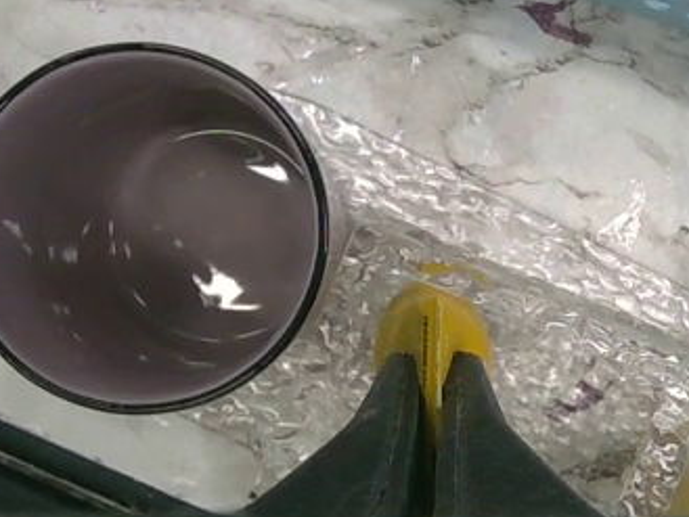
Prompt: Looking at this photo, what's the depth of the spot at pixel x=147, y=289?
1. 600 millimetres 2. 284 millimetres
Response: 2

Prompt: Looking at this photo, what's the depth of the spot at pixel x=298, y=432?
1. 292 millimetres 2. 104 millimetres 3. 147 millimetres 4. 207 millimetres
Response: 1

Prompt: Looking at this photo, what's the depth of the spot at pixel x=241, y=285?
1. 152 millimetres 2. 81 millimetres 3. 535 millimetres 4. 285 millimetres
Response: 4

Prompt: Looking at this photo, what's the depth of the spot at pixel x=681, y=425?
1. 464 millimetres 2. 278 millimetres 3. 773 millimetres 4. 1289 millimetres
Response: 2

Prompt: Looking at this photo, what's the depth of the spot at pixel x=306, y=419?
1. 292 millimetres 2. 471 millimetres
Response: 1

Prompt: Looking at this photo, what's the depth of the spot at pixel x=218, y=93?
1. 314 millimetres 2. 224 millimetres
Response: 2

